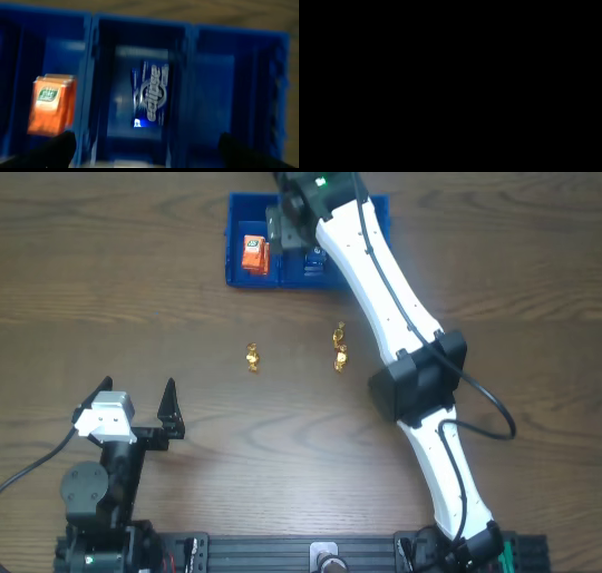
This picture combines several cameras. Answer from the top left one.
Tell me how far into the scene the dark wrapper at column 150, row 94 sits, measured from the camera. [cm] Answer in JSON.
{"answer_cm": 17.5}
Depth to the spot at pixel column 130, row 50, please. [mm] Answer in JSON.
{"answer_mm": 221}
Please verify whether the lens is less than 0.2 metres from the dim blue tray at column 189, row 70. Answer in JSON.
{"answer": true}
